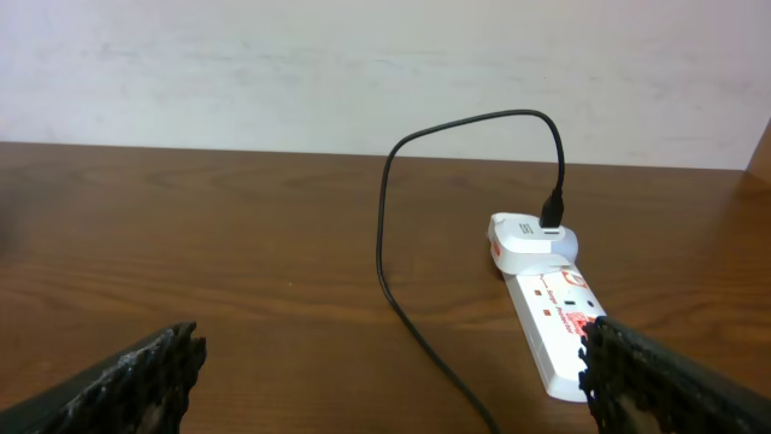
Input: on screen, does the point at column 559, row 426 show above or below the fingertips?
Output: below
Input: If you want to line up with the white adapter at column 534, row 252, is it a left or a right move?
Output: right
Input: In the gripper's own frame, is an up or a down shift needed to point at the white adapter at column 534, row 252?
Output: down
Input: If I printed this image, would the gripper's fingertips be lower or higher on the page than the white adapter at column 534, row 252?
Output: lower
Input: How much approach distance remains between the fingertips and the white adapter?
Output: approx. 21.4 cm
